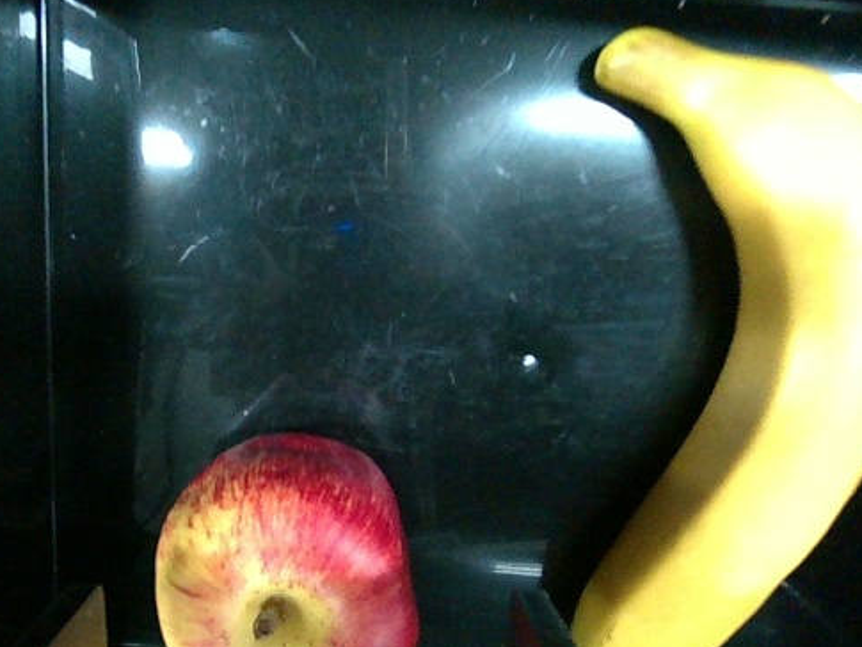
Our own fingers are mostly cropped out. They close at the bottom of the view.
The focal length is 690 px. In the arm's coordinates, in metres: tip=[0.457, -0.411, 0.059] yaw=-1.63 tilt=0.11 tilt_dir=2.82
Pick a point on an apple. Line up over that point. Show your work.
Apple: at (287, 576)
Where the gripper would land: (307, 627)
Offset right in the picture ≈ -0.004 m
Offset up in the picture ≈ 0.014 m
Picture right, in the arm's axes = (cos(yaw), sin(yaw)) = (cos(-1.63), sin(-1.63)) = (-0.059, -0.998)
Picture up, in the arm's axes = (-sin(yaw), cos(yaw)) = (0.998, -0.059)
Move = offset right × picture right + offset up × picture up = -0.004 × (-0.059, -0.998) + 0.014 × (0.998, -0.059) = (0.014, 0.003) m
Goal = tip + move = (0.457, -0.411) + (0.014, 0.003) = (0.471, -0.408) m
Distance to move = √(0.014² + 0.003²) = 0.014 m
Lined up before moving (within 0.02 m)? 0.014 < 0.02, so yes
